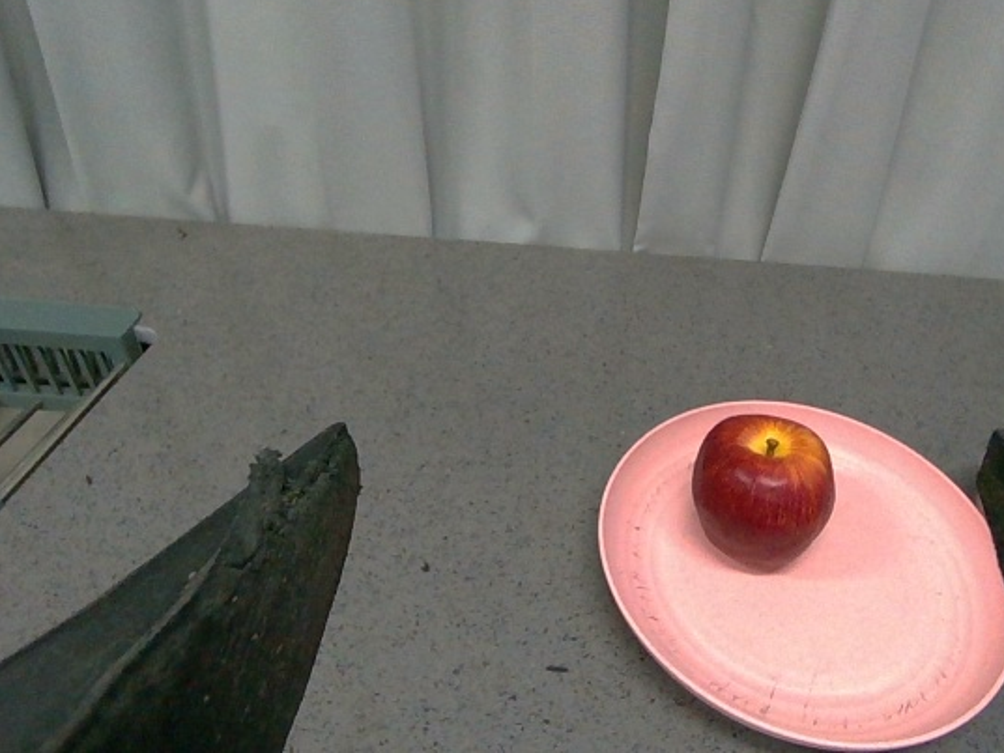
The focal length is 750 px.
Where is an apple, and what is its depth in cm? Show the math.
Position in the image: (763, 483)
Opposite edges: (763, 415), (763, 568)
Apparent size = 568 - 415 = 153 px
True size ≈ 8.4 cm
Distance = focal length * true size / apparent size = 750 * 8.4 / 153 = 41.2 cm
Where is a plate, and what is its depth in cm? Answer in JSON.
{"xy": [879, 641], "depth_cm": 38.9}
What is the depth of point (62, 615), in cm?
38.5
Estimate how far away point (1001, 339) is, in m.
0.656
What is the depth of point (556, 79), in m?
0.657
